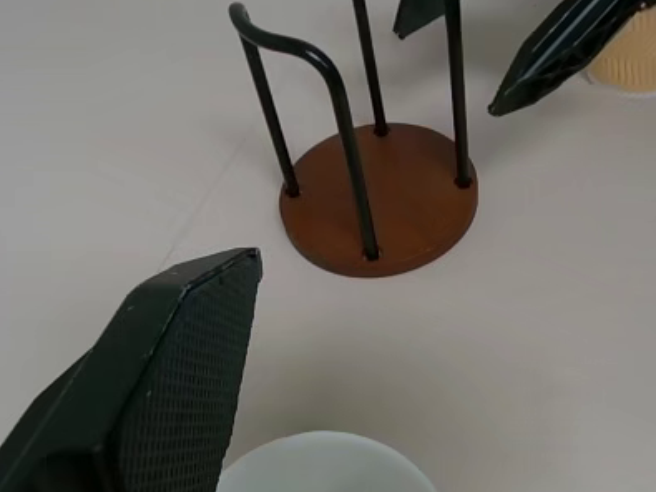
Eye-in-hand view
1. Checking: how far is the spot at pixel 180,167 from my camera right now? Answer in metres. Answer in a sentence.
The spot at pixel 180,167 sits 0.39 m from the camera.
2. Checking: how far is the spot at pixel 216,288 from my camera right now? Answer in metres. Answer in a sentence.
The spot at pixel 216,288 sits 0.09 m from the camera.
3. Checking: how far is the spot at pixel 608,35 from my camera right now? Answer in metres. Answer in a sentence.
The spot at pixel 608,35 sits 0.25 m from the camera.
